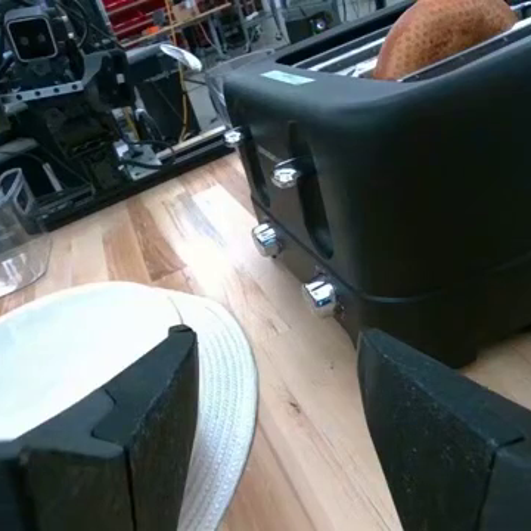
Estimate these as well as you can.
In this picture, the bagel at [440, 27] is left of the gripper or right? right
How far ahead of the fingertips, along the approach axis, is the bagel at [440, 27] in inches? 8.6
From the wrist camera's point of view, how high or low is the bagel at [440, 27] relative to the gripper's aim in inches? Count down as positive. -3.6
